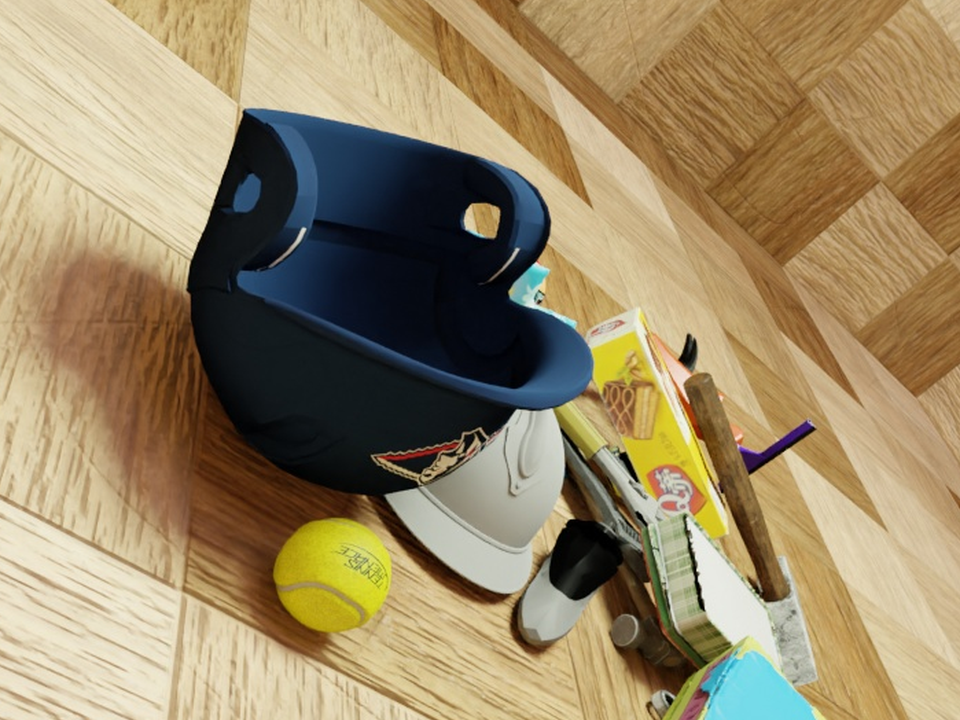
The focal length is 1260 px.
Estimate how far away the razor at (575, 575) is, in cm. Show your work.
Edge pixels: (604, 526), (529, 645)
True size across the view ≈ 10.9 cm
Apparent size = sqrt((604 - 529)^2 + (645 - 526)^2) = 141 px
Depth = focal length * true size / apparent size = 1260 * 10.9 / 141 = 97.4 cm
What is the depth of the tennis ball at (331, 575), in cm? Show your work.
Edge pixels: (272, 575), (392, 575)
True size across the view ≈ 6.9 cm
Apparent size = 392 - 272 = 120 px
Depth = focal length * true size / apparent size = 1260 * 6.9 / 120 = 72.5 cm
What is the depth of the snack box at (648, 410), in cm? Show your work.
Edge pixels: (611, 317), (715, 538)
True size across the view ≈ 24.5 cm
Apparent size = sqrt((715 - 611)^2 + (538 - 317)^2) = 244 px
Depth = focal length * true size / apparent size = 1260 * 24.5 / 244 = 126.5 cm
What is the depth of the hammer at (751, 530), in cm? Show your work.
Edge pixels: (698, 374), (809, 684)
True size across the view ≈ 33.3 cm
Apparent size = sqrt((809 - 698)^2 + (684 - 374)^2) = 329 px
Depth = focal length * true size / apparent size = 1260 * 33.3 / 329 = 127.5 cm
